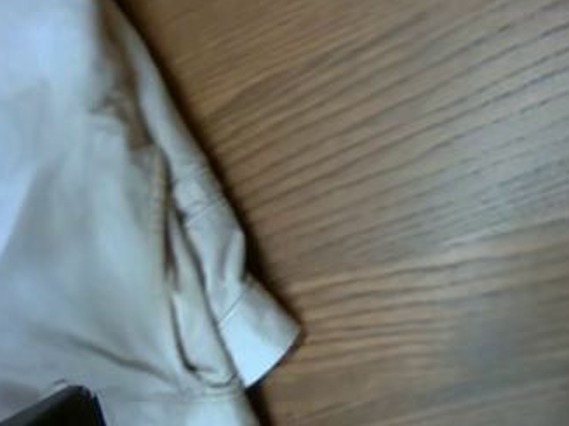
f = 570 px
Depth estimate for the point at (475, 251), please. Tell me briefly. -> Close to 0.281 m.
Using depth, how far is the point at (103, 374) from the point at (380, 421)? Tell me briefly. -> I'd say 0.173 m.
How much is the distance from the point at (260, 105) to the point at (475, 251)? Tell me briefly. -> Straight line: 0.151 m.
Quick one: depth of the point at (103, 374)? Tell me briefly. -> The point at (103, 374) sits about 0.365 m away.
